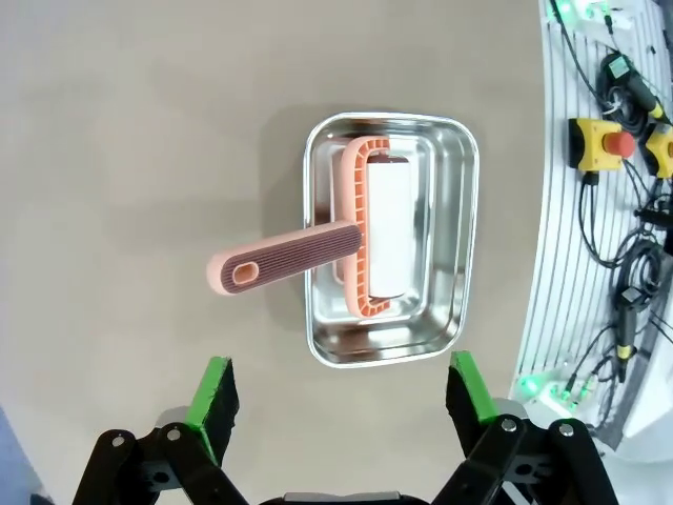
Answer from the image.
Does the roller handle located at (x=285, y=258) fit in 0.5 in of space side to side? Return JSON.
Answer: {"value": false}
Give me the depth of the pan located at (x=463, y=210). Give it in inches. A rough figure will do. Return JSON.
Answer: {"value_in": 11}
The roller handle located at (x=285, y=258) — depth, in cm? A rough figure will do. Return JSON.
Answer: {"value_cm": 21}
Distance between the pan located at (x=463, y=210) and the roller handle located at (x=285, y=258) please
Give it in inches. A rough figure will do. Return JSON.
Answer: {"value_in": 6}
